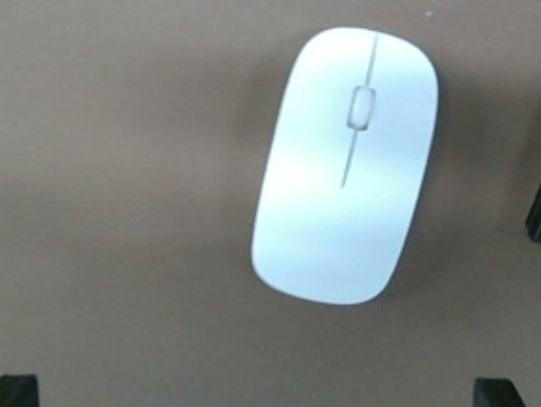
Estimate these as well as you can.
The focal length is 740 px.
the mouse located at (350, 147) width, estimated: 59 mm
the mouse located at (350, 147) span: 113 mm
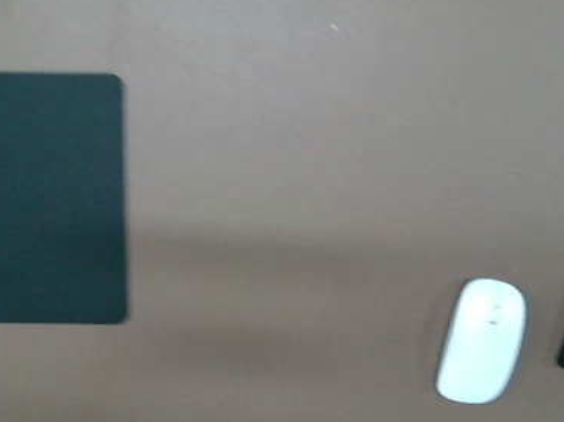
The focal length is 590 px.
the white mouse located at (483, 341) width, estimated: 65 mm
the white mouse located at (483, 341) span: 111 mm
